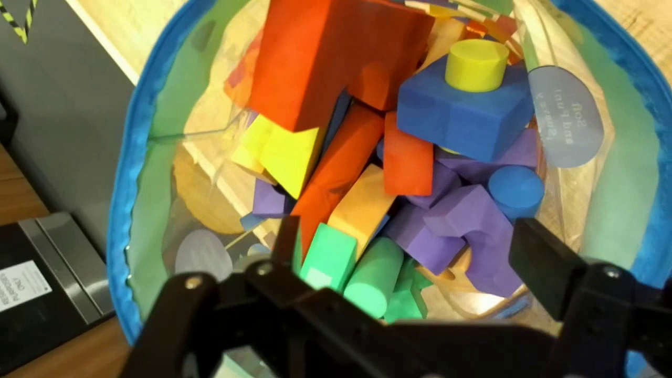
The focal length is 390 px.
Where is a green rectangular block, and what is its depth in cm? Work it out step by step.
Pixel: (327, 266)
Endpoints: (308, 251), (352, 270)
Size in the image = √((352 − 308)² + (270 − 251)²) = 48 px
Real size ≈ 4.1 cm
Depth = focal length × real size / size in the image = 390 × 4.1 / 48 = 33.3 cm
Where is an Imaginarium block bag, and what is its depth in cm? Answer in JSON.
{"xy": [166, 196], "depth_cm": 27.8}
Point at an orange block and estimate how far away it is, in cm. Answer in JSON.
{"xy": [339, 43], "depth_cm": 20.8}
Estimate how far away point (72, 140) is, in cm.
220.2
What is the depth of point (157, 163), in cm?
24.8
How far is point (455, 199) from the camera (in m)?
0.29
